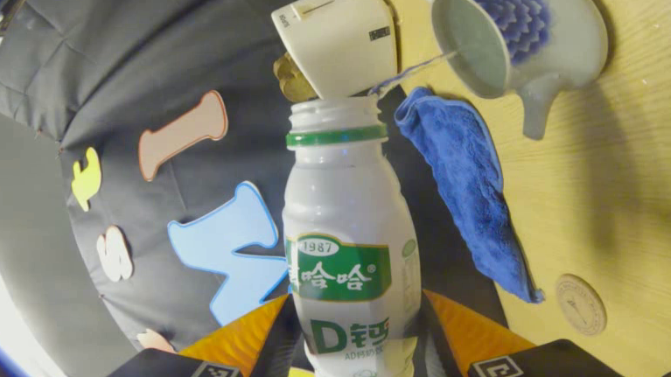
Q1. Depth check: which is nearer the camera, the blue cloth seen at (471,193) or the surface at (306,158)? Answer in JSON.
A1. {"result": "surface at (306,158)"}

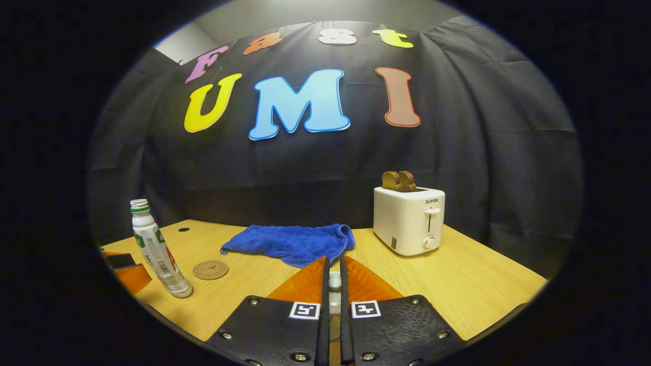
Q2. Depth check: which is nearer the camera, the surface at (395,90) or the white toaster seen at (409,219)? Answer in JSON.
A2. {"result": "white toaster seen at (409,219)"}

